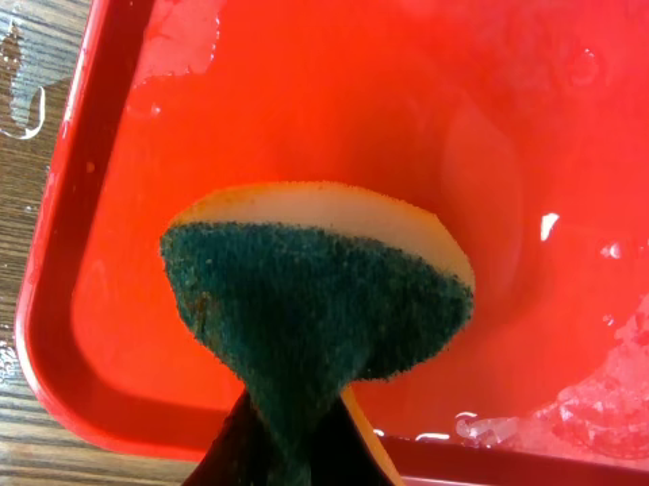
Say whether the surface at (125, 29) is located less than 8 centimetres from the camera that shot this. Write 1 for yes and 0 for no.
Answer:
0
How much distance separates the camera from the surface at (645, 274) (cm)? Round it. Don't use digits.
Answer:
twenty-three centimetres
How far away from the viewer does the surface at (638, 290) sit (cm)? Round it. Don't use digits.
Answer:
twenty-three centimetres
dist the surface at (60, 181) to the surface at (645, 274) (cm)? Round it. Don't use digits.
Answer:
twenty-seven centimetres
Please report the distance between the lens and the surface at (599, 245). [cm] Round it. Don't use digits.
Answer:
twenty-two centimetres
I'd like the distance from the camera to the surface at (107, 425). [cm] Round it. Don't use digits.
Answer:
fifteen centimetres
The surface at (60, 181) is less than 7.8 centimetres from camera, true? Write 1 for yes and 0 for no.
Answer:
0
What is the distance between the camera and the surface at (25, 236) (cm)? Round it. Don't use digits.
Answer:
fourteen centimetres
